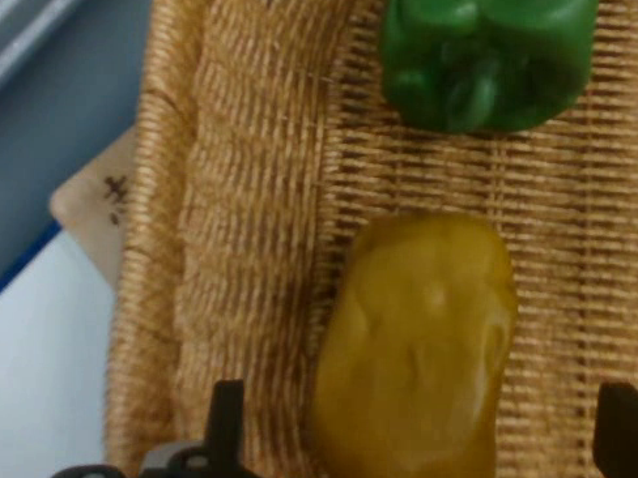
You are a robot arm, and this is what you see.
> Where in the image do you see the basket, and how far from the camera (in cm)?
(221, 210), 25.3 centimeters
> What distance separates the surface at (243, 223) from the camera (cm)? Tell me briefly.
25.5 centimeters from the camera.
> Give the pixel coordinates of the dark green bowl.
I can't spot any dark green bowl.
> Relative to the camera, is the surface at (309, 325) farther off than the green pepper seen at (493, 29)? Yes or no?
Yes.
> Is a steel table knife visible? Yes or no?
No.
